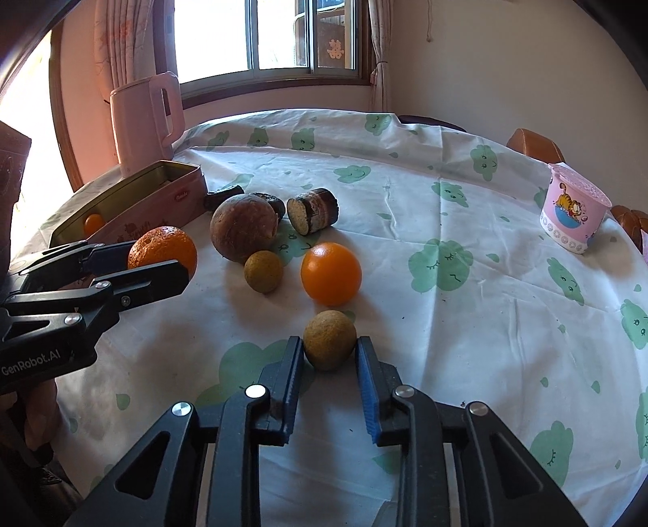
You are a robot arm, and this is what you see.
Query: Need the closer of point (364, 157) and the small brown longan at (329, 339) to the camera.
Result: small brown longan at (329, 339)
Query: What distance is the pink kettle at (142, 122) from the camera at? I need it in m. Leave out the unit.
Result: 0.323
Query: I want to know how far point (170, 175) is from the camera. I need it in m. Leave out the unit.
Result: 0.281
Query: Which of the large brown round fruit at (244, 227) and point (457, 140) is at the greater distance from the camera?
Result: point (457, 140)
